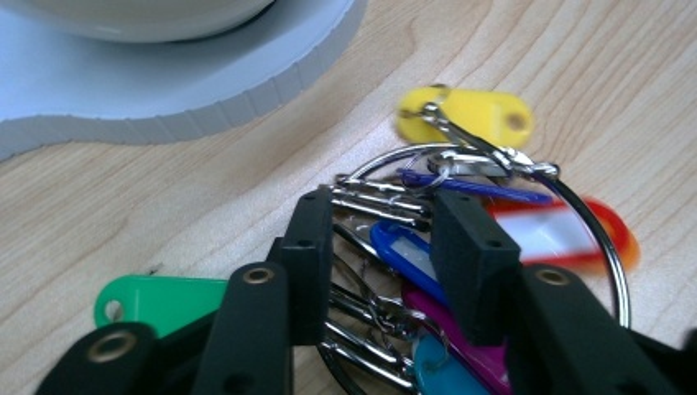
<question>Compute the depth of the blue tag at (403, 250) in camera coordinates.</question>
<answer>11.0 centimeters</answer>
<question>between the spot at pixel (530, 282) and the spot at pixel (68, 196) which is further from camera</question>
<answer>The spot at pixel (68, 196)</answer>
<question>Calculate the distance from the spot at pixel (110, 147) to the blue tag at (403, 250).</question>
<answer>11.3 centimeters</answer>
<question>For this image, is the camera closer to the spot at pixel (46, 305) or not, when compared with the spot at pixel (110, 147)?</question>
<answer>Yes</answer>
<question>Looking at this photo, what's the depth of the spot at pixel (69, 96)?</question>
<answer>12.3 centimeters</answer>
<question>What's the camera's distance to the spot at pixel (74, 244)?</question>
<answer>11.8 centimeters</answer>
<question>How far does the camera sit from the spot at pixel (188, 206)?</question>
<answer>12.2 centimeters</answer>
